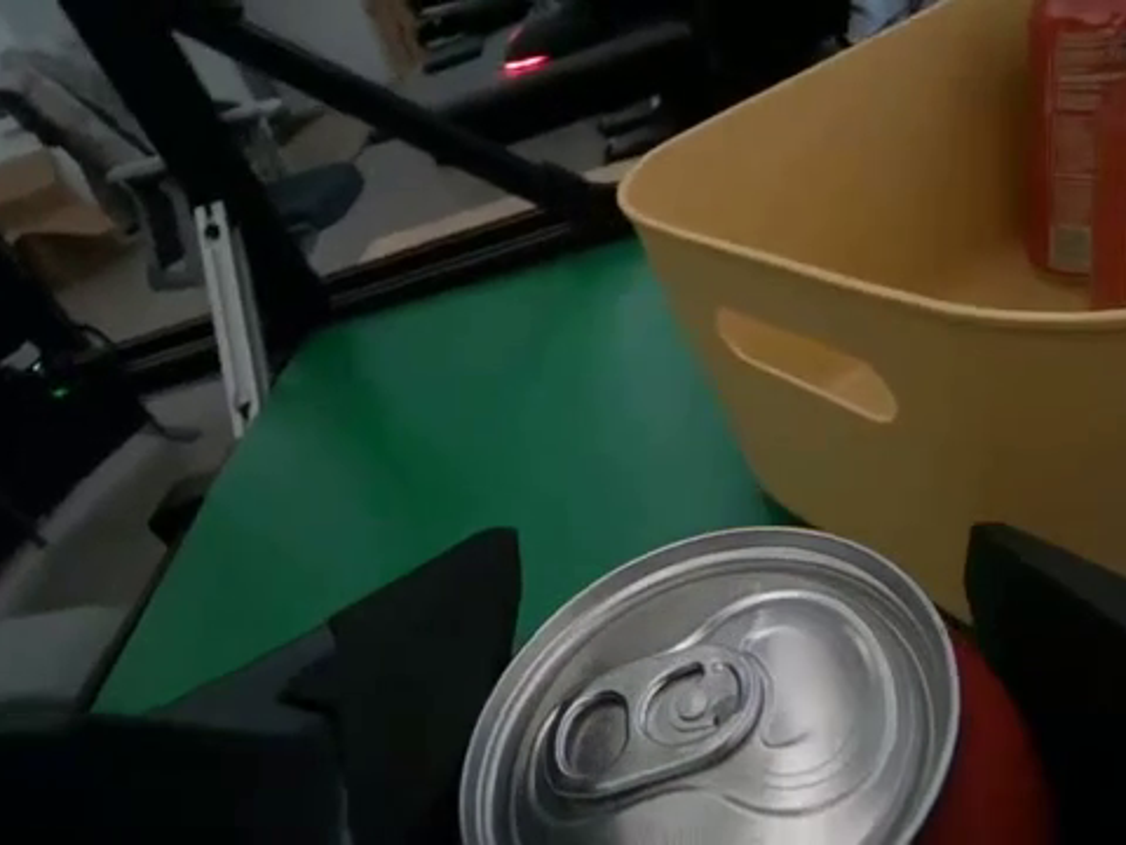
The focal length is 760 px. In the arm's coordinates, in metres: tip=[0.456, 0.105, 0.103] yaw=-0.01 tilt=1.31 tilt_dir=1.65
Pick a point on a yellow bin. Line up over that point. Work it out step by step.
Yellow bin: pixel (946, 402)
Going straight down, the gripper lands at: (727, 556)
Gap right in the image ≈ 0.044 m
Gap up in the image ≈ 0.049 m
Image right, in the arm's axes = (cos(yaw), sin(yaw)) = (cos(-0.01), sin(-0.01)) = (1.000, -0.010)
Image up, in the arm's axes = (-sin(yaw), cos(yaw)) = (0.010, 1.000)
Move = gap right × image right + gap up × image up = 0.044 × (1.000, -0.010) + 0.049 × (0.010, 1.000) = (0.044, 0.049) m
New position = tip + move = (0.456, 0.105) + (0.044, 0.049) = (0.500, 0.154) m
Length of the move = √(0.044² + 0.049²) = 0.066 m
Lined up to begin with (within 0.02 m)? 0.066 ≥ 0.02, so no
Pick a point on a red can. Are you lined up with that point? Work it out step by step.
Red can: pixel (1082, 45)
Going straight down, the gripper lands at: (727, 556)
Gap right in the image ≈ 0.142 m
Gap up in the image ≈ 0.216 m
Image right, in the arm's axes = (cos(yaw), sin(yaw)) = (cos(-0.01), sin(-0.01)) = (1.000, -0.010)
Image up, in the arm's axes = (-sin(yaw), cos(yaw)) = (0.010, 1.000)
Move = gap right × image right + gap up × image up = 0.142 × (1.000, -0.010) + 0.216 × (0.010, 1.000) = (0.144, 0.215) m
New position = tip + move = (0.456, 0.105) + (0.144, 0.215) = (0.600, 0.320) m
Length of the move = √(0.144² + 0.215²) = 0.259 m
Lined up (within 0.02 m)? 0.259 ≥ 0.02, so no
